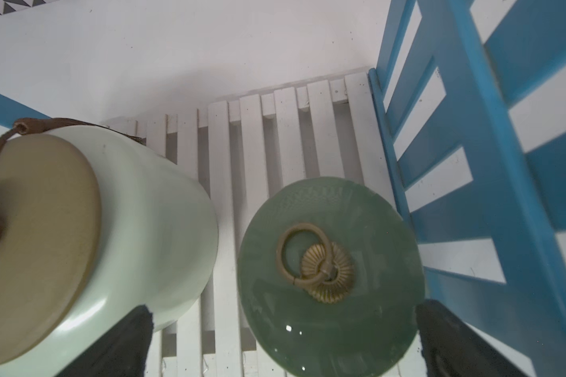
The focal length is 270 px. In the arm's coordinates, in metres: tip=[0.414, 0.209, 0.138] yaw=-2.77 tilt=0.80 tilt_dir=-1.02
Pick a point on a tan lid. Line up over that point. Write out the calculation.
Tan lid: pixel (45, 229)
Where the gripper would land: (284, 300)
Gap right in the picture ≈ -0.113 m
Gap up in the picture ≈ 0.028 m
Picture right, in the arm's axes = (cos(yaw), sin(yaw)) = (cos(-2.77), sin(-2.77)) = (-0.932, -0.363)
Picture up, in the arm's axes = (-sin(yaw), cos(yaw)) = (0.363, -0.932)
Move = gap right × picture right + gap up × picture up = -0.113 × (-0.932, -0.363) + 0.028 × (0.363, -0.932) = (0.115, 0.015) m
Target = tip + move = (0.414, 0.209) + (0.115, 0.015) = (0.529, 0.224) m
Distance to move = √(0.115² + 0.015²) = 0.116 m
Already lined up (within 0.02 m)? 0.116 ≥ 0.02, so no
